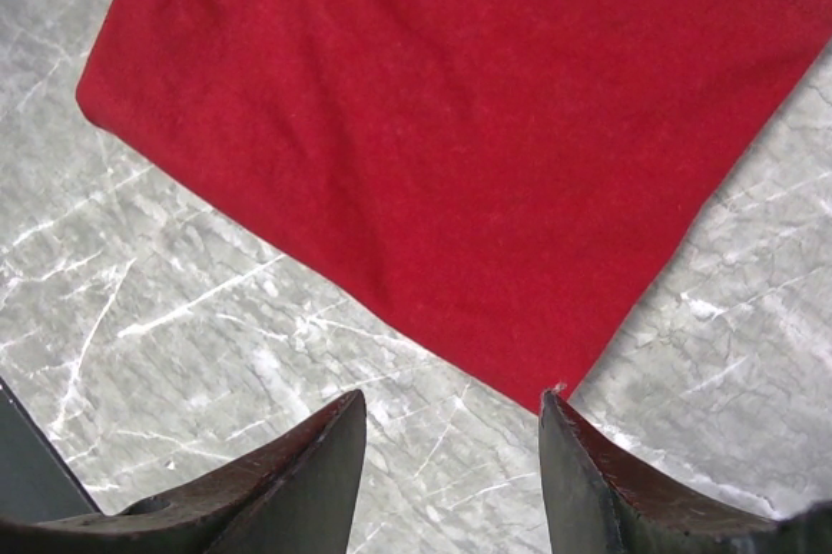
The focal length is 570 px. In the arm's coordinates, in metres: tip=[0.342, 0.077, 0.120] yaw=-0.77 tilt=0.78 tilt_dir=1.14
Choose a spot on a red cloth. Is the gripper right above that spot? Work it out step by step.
Red cloth: at (491, 163)
Going straight down, the gripper lands at: (532, 347)
Gap right in the picture ≈ -0.019 m
Gap up in the picture ≈ 0.077 m
Picture right, in the arm's axes = (cos(yaw), sin(yaw)) = (cos(-0.77), sin(-0.77)) = (0.718, -0.696)
Picture up, in the arm's axes = (-sin(yaw), cos(yaw)) = (0.696, 0.718)
Move = gap right · picture right + gap up · picture up = -0.019 · (0.718, -0.696) + 0.077 · (0.696, 0.718) = (0.040, 0.069) m
Goal = tip + move = (0.342, 0.077) + (0.040, 0.069) = (0.382, 0.146) m
Length of the move = √(0.040² + 0.069²) = 0.080 m
Lined up (within 0.02 m)? 0.080 ≥ 0.02, so no
